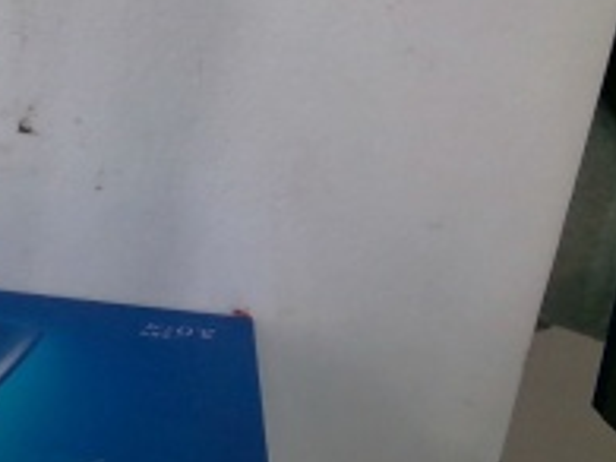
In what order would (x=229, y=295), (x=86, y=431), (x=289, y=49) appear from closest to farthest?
(x=86, y=431) < (x=289, y=49) < (x=229, y=295)

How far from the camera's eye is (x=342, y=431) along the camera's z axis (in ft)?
1.183

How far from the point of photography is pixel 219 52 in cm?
30.9

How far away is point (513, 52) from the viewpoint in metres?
0.326

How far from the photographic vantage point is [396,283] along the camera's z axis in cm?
34.5

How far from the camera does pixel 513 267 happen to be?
0.350 meters

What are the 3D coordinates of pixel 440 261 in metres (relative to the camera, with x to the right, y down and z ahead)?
(0.063, 0.015, 0.345)

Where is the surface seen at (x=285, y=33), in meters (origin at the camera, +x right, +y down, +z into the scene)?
(-0.011, -0.088, 0.311)

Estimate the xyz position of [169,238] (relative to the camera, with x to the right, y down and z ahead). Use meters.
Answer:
(-0.067, 0.004, 0.326)

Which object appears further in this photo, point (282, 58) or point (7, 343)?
point (282, 58)

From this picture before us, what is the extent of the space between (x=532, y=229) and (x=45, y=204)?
234mm

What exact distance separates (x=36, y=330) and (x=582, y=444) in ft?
3.459

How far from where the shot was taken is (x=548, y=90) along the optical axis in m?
0.332

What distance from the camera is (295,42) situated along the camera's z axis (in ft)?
1.026

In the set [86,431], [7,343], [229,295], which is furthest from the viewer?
[229,295]

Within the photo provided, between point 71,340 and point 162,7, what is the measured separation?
0.151m

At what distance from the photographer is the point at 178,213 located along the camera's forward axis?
1.062 feet

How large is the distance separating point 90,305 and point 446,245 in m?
0.175

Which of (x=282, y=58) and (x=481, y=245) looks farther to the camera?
(x=481, y=245)

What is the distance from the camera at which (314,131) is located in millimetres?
323

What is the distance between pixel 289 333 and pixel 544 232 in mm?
133

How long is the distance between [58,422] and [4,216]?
13.8 cm

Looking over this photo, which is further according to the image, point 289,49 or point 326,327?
point 326,327
